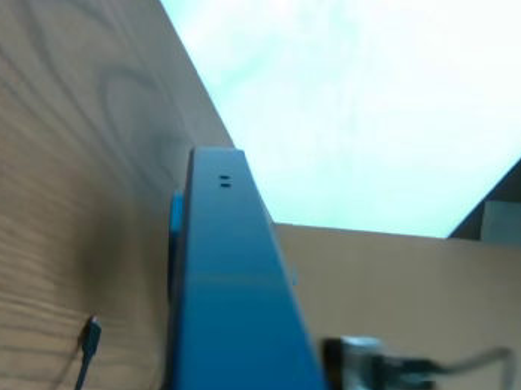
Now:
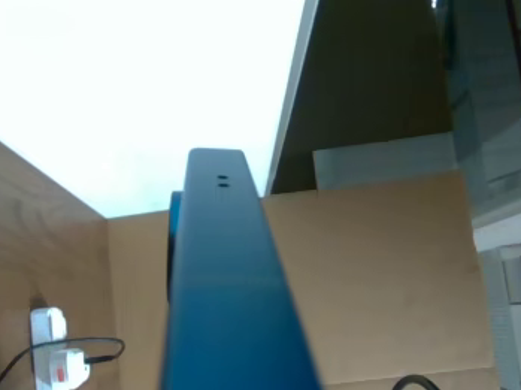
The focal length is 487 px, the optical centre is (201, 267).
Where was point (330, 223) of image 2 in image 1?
[519, 284]
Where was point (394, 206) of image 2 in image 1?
out of view
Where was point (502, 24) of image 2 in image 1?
out of view
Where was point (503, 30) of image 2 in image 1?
out of view
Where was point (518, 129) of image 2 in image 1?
out of view
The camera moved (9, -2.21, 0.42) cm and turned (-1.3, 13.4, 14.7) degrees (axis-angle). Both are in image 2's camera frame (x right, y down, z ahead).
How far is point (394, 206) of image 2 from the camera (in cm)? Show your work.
In image 1: out of view, so can't triangulate
Depth ~ 98.5 cm
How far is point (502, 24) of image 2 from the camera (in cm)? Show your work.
In image 1: out of view, so can't triangulate
Depth ~ 278.4 cm
